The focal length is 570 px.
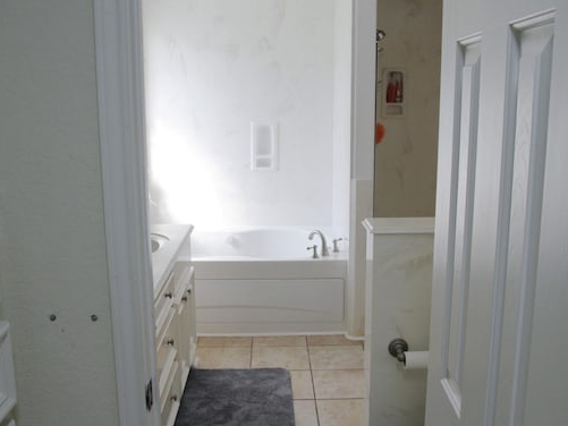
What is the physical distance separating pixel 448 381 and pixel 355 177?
2.24m

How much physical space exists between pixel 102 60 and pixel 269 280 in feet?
9.00

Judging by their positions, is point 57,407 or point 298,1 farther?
point 298,1

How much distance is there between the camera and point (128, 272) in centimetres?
100

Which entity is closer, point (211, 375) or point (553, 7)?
point (553, 7)

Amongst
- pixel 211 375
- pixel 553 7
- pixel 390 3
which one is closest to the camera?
pixel 553 7

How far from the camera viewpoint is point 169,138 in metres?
4.33

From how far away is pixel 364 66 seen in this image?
3220mm

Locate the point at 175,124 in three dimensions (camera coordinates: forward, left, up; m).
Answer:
(4.32, 0.83, 0.68)

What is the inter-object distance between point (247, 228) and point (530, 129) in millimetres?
3679

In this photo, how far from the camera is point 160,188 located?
14.4 ft

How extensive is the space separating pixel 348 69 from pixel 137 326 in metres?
2.77

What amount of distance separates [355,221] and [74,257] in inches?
100

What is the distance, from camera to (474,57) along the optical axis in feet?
3.32

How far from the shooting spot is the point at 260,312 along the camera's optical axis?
143 inches

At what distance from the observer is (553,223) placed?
2.21 ft

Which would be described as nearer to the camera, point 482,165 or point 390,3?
point 482,165

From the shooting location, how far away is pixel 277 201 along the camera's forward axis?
4.41 meters

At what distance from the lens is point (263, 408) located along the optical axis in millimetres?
2740

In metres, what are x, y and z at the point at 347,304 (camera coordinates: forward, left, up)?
(3.59, -0.40, -0.58)

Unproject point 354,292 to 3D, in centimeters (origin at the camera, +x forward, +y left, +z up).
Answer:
(348, -43, -49)

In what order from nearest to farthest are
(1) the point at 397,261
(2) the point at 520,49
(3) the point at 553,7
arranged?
(3) the point at 553,7 < (2) the point at 520,49 < (1) the point at 397,261

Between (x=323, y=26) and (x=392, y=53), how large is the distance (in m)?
0.59
